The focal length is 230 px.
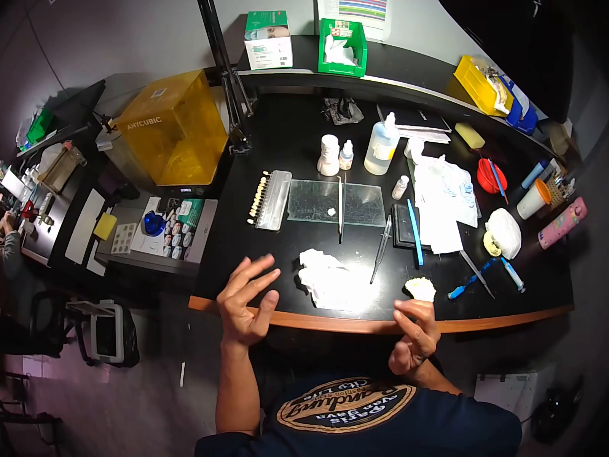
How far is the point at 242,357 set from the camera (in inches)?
12.54

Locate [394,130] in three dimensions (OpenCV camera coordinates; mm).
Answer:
(188, -201, 426)

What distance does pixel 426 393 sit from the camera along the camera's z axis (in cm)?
23.5

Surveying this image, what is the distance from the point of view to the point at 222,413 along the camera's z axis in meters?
0.302

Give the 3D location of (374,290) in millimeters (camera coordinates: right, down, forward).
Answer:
(126, 110, 394)

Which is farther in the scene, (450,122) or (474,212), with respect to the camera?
(450,122)

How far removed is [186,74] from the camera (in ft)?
1.595

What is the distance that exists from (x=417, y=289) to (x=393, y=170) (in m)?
0.303

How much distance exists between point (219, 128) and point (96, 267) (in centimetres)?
72.2

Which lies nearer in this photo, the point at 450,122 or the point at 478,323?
the point at 478,323

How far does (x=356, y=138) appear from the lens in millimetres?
590

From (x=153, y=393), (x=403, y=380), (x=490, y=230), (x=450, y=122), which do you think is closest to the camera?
(x=403, y=380)

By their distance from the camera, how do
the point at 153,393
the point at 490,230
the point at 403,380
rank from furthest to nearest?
1. the point at 153,393
2. the point at 490,230
3. the point at 403,380

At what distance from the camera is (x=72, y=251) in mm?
517

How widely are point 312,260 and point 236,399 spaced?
0.927ft

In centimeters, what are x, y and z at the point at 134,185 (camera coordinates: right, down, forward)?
(-65.4, -17.4, 72.0)

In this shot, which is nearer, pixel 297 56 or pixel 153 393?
pixel 297 56

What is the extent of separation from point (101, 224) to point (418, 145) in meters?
1.094

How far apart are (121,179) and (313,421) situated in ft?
3.220

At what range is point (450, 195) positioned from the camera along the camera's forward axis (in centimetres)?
47.7

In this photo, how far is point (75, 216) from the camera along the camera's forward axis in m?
0.520

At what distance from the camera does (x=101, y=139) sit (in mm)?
507

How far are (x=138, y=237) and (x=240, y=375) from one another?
0.596 meters
